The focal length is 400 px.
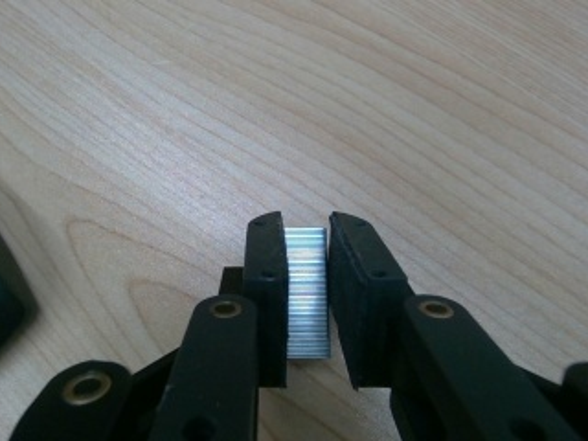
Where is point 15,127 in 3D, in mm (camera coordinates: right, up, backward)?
(-93, 31, -128)

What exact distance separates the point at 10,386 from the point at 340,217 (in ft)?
0.325

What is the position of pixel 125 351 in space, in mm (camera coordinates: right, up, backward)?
(-46, -36, -108)

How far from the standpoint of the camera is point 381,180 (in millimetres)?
128

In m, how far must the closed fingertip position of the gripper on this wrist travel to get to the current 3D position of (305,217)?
0.012

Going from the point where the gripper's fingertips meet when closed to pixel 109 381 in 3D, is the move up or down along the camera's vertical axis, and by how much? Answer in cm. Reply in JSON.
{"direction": "down", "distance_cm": 1.7}

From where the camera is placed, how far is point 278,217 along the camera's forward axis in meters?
0.099

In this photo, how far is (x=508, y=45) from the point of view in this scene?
0.485 feet

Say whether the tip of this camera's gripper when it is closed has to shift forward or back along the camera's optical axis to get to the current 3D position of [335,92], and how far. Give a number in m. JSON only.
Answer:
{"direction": "forward", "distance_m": 0.025}

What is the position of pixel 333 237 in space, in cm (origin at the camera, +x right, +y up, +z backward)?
(0.9, -0.4, -9.5)

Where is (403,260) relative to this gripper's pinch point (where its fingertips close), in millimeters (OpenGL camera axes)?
(30, -5, -7)

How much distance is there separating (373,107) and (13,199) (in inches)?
4.73

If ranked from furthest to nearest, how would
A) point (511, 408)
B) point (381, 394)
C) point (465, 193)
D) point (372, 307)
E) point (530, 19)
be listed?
point (530, 19)
point (465, 193)
point (381, 394)
point (372, 307)
point (511, 408)

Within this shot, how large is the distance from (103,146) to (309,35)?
82mm

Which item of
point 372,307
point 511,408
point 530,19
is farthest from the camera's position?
point 530,19

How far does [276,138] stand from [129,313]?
0.070m

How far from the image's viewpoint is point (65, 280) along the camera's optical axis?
113 mm

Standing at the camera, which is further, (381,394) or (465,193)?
(465,193)

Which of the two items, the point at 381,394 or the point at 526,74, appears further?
the point at 526,74

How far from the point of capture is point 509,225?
0.126 m

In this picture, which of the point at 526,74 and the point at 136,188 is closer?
the point at 136,188

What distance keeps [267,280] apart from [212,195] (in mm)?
57

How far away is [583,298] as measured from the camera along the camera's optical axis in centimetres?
11.9

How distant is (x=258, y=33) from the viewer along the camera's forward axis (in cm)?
14.4

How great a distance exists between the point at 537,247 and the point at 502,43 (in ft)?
0.250

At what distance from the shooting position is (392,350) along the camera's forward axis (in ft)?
0.255

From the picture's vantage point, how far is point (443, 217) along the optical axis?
4.93 inches
